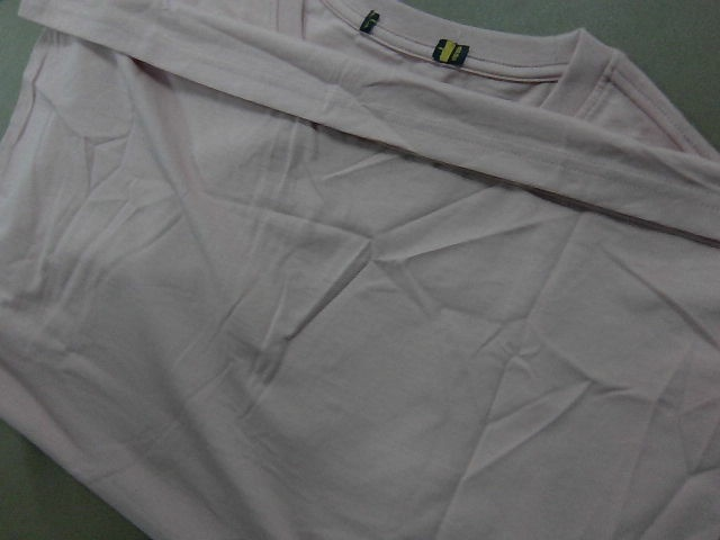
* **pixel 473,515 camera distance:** 257 mm
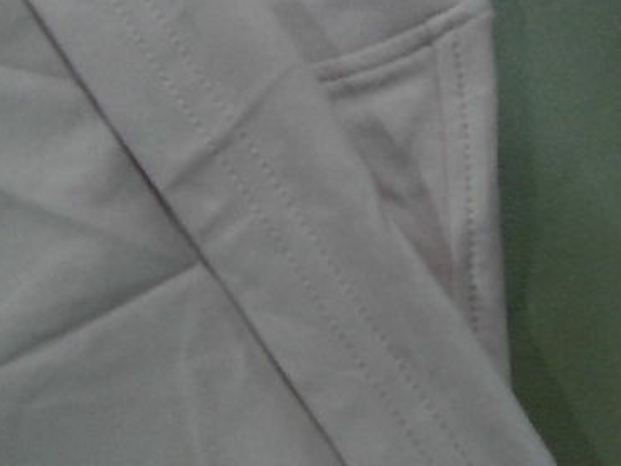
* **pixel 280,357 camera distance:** 153 mm
